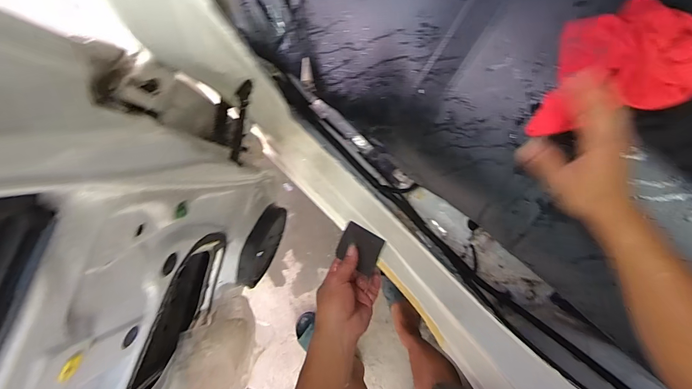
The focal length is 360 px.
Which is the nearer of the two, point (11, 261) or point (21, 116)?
point (21, 116)

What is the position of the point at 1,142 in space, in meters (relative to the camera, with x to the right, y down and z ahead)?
(-0.177, -0.027, 0.186)

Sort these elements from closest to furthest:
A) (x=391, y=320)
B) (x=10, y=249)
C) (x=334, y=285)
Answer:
1. (x=10, y=249)
2. (x=334, y=285)
3. (x=391, y=320)

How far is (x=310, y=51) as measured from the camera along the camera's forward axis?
0.77 metres

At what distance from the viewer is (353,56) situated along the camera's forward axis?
2.365 feet

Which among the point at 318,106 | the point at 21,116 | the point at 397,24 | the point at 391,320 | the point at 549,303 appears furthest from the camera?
the point at 391,320

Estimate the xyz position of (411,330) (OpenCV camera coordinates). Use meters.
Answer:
(0.199, 0.410, 1.084)

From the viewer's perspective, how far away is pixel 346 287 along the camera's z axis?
476 millimetres

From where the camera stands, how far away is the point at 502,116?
53.4 centimetres

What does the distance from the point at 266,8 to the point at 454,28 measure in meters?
0.44

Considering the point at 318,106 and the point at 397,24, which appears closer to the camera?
the point at 397,24

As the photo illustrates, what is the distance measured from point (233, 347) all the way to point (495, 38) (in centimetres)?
65.9

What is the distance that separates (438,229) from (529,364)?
1.072 ft

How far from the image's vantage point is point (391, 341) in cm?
119.2

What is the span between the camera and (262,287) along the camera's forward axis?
1.21 m

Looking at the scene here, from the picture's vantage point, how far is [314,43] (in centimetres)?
76.2

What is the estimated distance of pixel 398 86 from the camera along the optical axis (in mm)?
668

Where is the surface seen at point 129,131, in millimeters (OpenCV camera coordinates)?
(-194, -56, 320)

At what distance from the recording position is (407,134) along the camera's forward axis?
2.185ft

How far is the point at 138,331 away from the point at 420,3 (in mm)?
657

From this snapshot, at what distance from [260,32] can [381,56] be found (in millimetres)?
301

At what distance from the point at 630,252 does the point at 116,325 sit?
527mm
